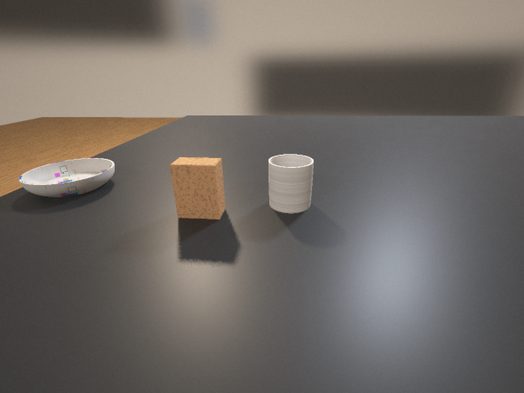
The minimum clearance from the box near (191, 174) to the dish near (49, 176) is 5.6 inches.
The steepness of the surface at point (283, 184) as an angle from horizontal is 89 deg.
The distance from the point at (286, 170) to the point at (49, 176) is 14.6 inches.
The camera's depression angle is 24 deg.
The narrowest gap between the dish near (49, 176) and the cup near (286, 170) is 9.3 inches.
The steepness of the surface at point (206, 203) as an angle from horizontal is 90 deg.
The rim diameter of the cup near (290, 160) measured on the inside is 1.9 inches.
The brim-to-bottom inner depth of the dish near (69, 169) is 0.8 inches.
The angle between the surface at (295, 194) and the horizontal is 89 deg.
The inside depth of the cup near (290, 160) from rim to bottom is 1.9 inches.
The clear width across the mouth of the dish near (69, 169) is 4.4 inches.
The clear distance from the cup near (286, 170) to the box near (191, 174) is 2.1 inches.
